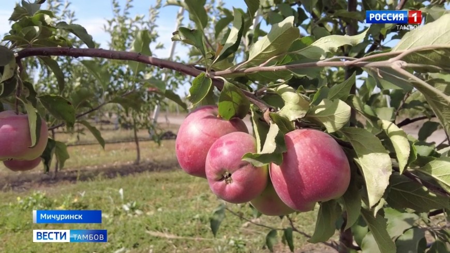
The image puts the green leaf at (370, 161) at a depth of 0.514 m.
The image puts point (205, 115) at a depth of 0.585 m.
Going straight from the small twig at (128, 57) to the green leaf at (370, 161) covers 0.299 m.
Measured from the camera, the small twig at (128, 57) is 0.627 m away.
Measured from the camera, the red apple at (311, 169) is 0.518 m away.
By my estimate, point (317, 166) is 0.517 m from the camera.
